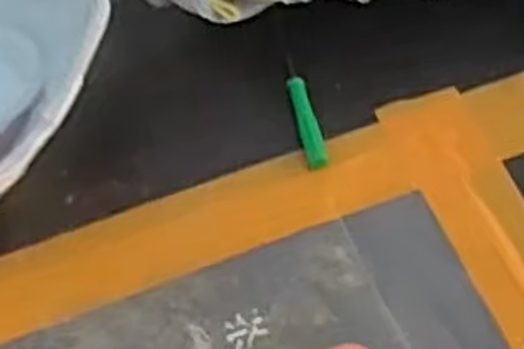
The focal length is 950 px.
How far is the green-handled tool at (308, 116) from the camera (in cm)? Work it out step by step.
Edge pixels: (290, 62), (320, 168)
Real span across the line of sight: about 5.3 cm
Apparent span = sqrt((320 - 290)^2 + (168 - 62)^2) = 110 px
Distance from the camera = focal length * real span / apparent span = 950 * 5.3 / 110 = 45.8 cm
